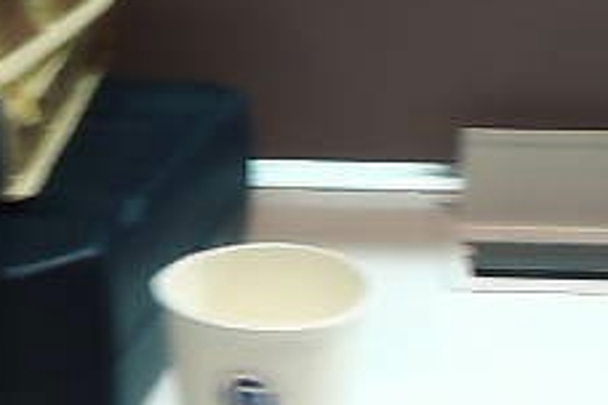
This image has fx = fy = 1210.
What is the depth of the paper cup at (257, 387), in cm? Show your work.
Real size ≈ 5.7 cm
Opposite edges: (182, 404), (347, 369)
Apparent size = √((347 − 182)² + (404 − 369)²) = 169 px
Depth = focal length × real size / apparent size = 1210 × 5.7 / 169 = 40.8 cm
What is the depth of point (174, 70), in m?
0.722
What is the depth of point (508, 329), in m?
0.577
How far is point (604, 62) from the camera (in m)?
0.708
